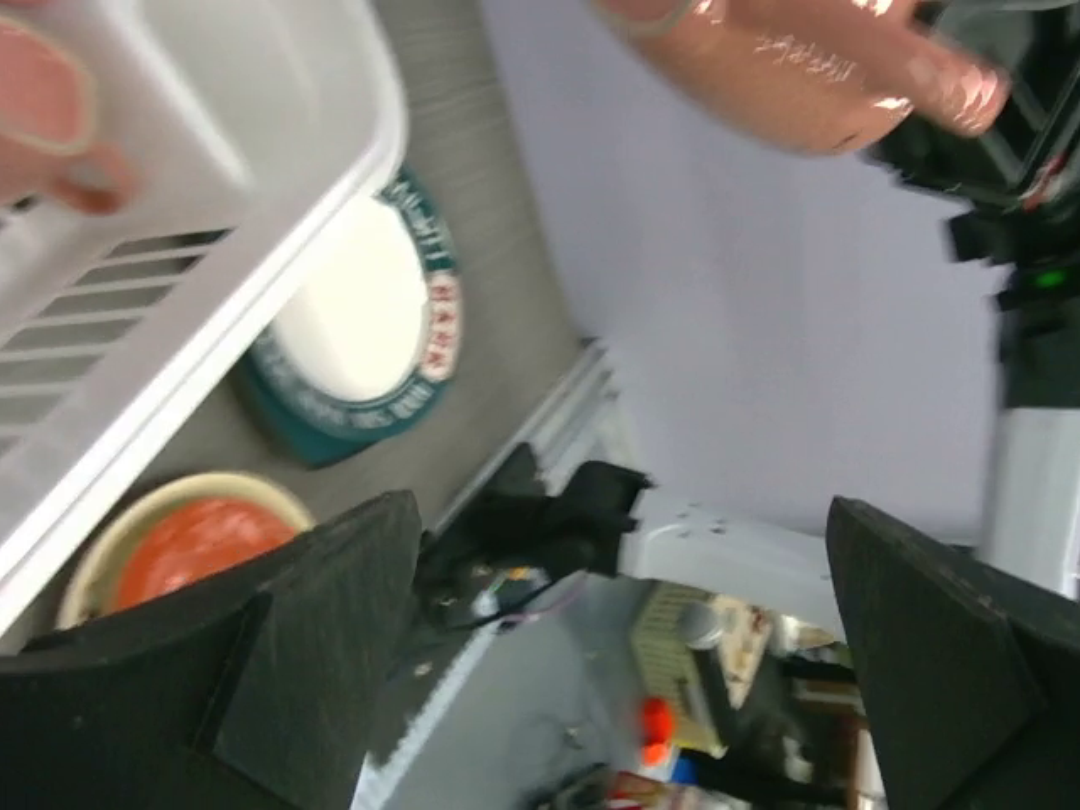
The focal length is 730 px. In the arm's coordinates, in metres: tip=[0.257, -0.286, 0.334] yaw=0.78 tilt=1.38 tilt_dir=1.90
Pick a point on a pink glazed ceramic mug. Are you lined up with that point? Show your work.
Pink glazed ceramic mug: pixel (7, 108)
Spot straight below the gripper: (92, 517)
Gap right in the image: about -0.021 m
Gap up in the image: about 0.136 m
Image right, in the arm's axes = (cos(yaw), sin(yaw)) = (cos(0.78), sin(0.78)) = (0.711, 0.703)
Image up, in the arm's axes = (-sin(yaw), cos(yaw)) = (-0.703, 0.711)
Move = gap right * image right + gap up * image up = -0.021 * (0.711, 0.703) + 0.136 * (-0.703, 0.711) = (-0.111, 0.082) m
Goal = tip + move = (0.257, -0.286) + (-0.111, 0.082) = (0.146, -0.204) m
Length of the move = sqrt((-0.111)^2 + 0.082^2) = 0.138 m
Lined up (within 0.02 m)? 0.138 >= 0.02, so no
